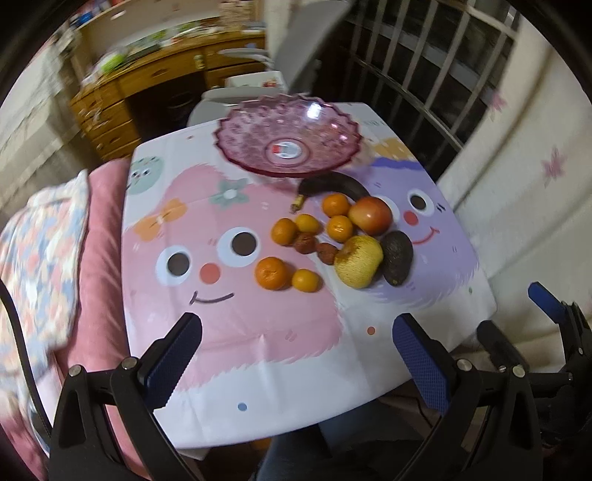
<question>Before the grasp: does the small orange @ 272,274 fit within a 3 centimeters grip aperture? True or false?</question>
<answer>False</answer>
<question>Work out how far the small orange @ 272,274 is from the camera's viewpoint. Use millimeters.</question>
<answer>299</answer>
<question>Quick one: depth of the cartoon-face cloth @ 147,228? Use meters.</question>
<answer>0.35</answer>
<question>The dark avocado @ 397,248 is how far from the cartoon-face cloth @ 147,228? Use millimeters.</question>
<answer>426</answer>
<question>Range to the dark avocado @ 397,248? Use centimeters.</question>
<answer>31</answer>
